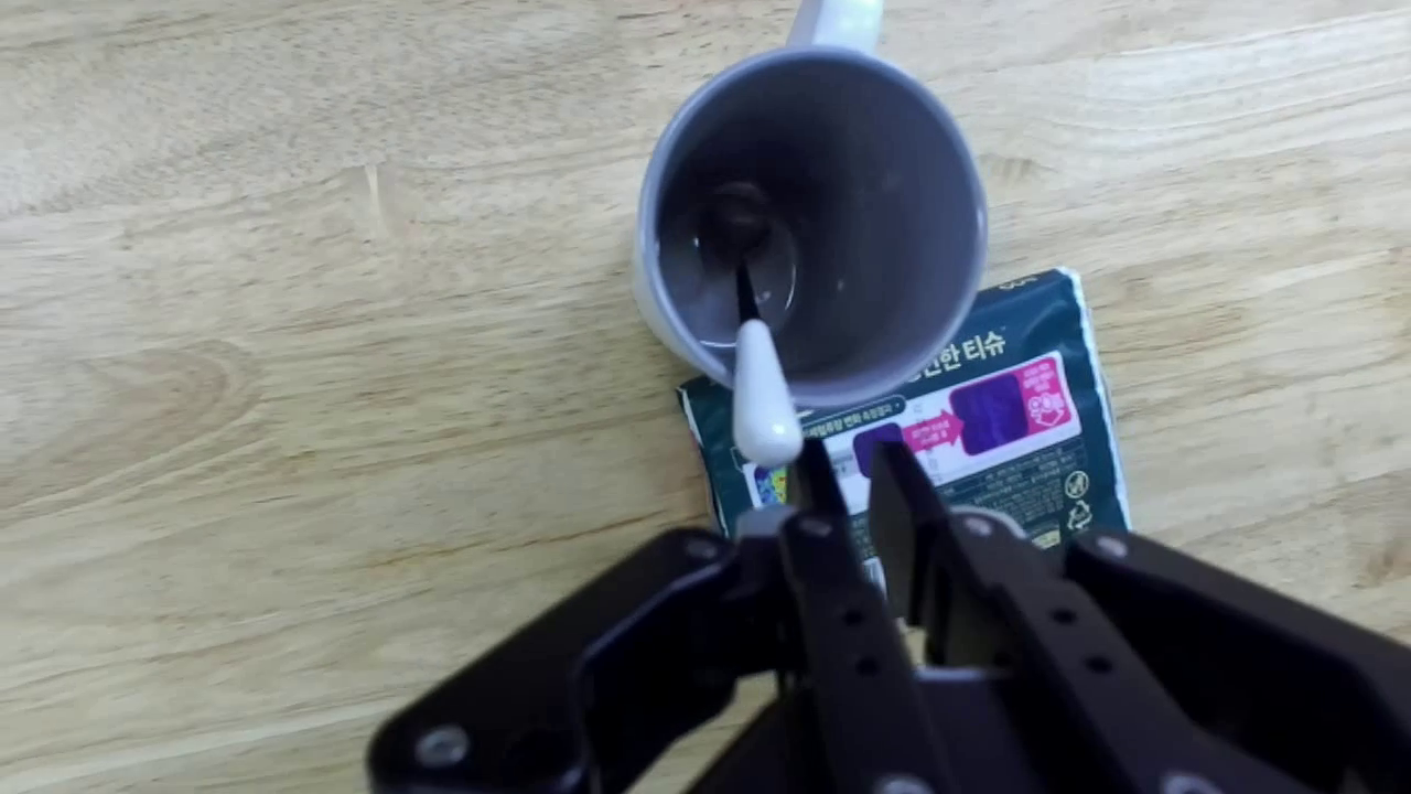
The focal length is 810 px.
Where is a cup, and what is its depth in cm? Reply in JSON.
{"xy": [810, 133], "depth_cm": 23.4}
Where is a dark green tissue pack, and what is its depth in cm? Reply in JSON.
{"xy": [1001, 415], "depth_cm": 30.3}
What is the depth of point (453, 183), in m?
0.295
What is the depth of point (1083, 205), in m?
0.336
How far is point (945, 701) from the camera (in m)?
0.092
